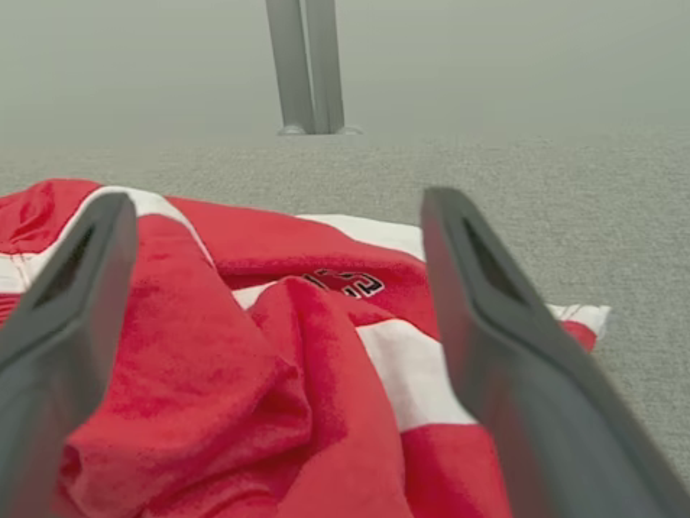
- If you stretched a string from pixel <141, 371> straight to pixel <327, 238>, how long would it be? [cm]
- The 3D distance between pixel <141, 371> and pixel <327, 238> comes to 11.5 cm.
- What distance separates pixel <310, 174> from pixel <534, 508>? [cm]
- Straight-line distance, pixel <310, 174> to pixel <534, 508>: 38.2 cm.
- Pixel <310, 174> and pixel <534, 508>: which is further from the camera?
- From the camera's viewpoint, the farther of pixel <310, 174> and pixel <534, 508> is pixel <310, 174>.
